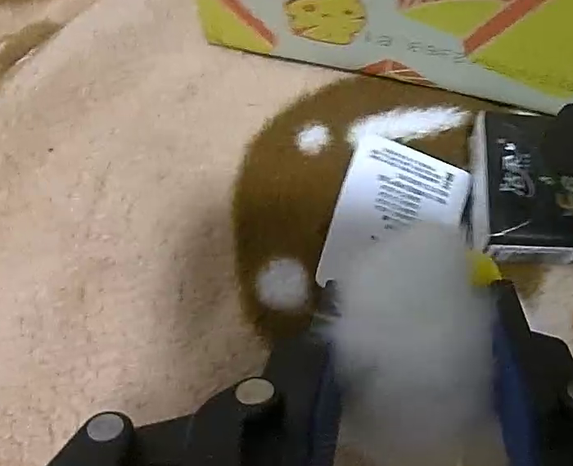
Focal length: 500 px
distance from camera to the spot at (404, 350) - 3.8 inches
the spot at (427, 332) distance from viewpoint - 3.9 inches
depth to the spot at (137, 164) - 6.7 inches
